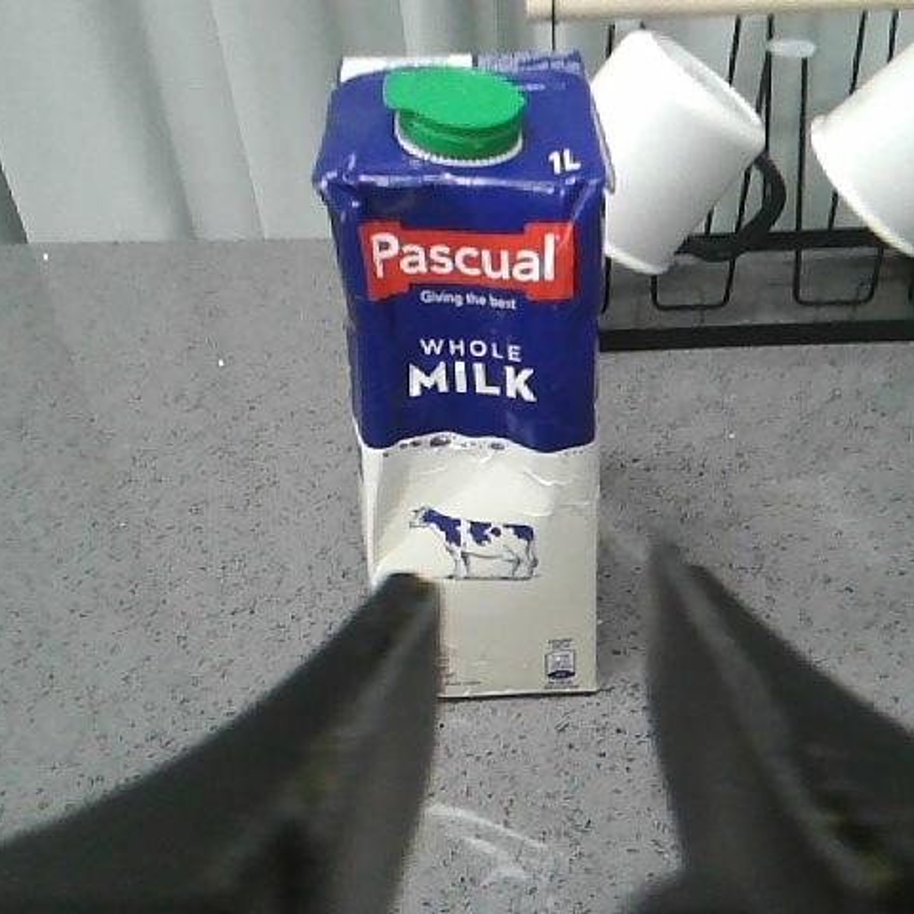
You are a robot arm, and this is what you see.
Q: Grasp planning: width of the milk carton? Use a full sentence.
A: From the image, the width of the milk carton is estimated at 6.7 centimetres.
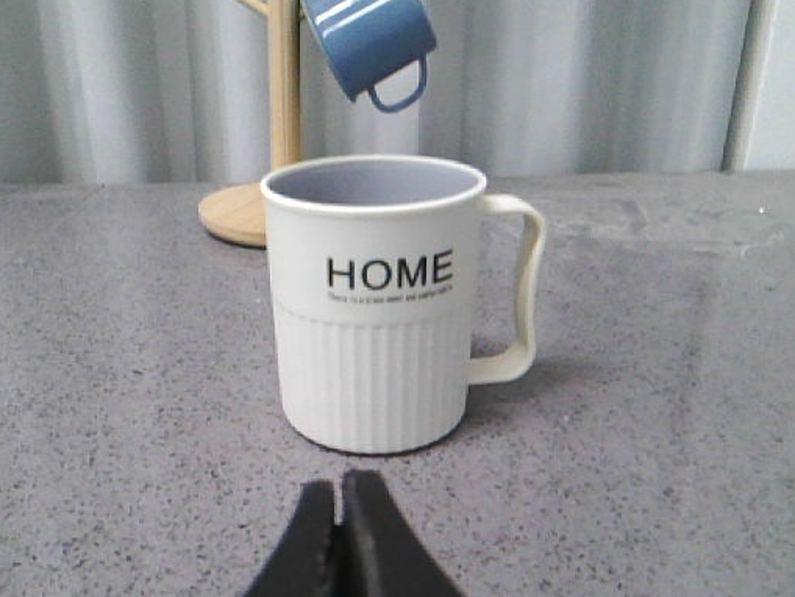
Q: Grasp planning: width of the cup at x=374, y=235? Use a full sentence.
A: From the image, the width of the cup at x=374, y=235 is estimated at 10.4 centimetres.
